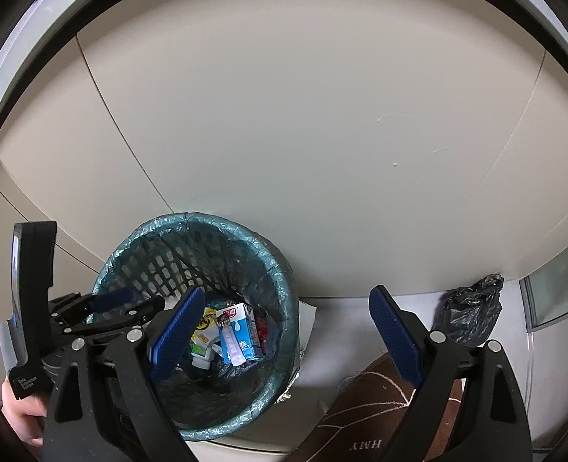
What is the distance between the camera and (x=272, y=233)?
0.303 metres

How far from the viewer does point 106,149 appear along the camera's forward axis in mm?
182

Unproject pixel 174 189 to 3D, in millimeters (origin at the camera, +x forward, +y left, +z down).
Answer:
(241, 128, -48)

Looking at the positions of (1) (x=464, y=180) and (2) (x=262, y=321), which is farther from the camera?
(2) (x=262, y=321)

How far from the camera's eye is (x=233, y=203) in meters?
0.255

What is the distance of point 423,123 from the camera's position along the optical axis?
0.138 meters

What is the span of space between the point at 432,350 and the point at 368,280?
419 mm

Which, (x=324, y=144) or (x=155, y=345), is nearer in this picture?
(x=155, y=345)

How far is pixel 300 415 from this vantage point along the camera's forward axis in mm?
527

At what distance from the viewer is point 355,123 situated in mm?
152

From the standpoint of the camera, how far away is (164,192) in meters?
0.246

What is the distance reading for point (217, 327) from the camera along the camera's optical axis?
15.82 inches

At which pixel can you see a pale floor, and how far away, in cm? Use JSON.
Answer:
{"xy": [343, 342], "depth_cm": 60.2}

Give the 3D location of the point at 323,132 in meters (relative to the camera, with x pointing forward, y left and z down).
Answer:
(0.163, -0.030, -0.076)

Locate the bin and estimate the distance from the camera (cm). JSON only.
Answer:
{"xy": [247, 239], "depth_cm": 25.6}

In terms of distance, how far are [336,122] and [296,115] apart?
0.098ft

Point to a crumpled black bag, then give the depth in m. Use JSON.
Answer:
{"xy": [468, 316], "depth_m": 0.490}

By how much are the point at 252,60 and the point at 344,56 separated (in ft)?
0.192

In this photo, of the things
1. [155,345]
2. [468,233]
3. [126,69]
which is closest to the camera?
[155,345]

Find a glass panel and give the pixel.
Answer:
(553, 287)

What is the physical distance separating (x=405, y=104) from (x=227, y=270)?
0.327m
